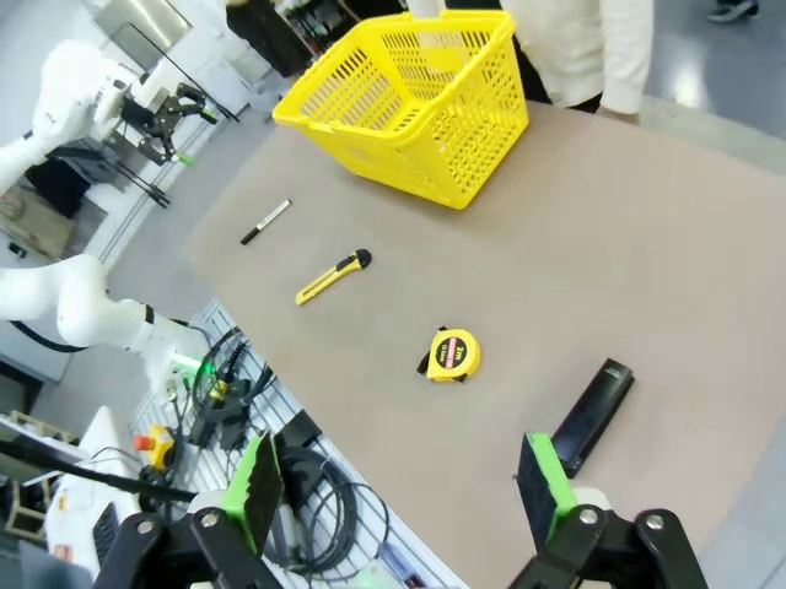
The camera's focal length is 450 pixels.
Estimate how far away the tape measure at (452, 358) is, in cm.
51.5
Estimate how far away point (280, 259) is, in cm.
79.8
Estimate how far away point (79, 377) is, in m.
3.475
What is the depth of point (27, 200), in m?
3.012
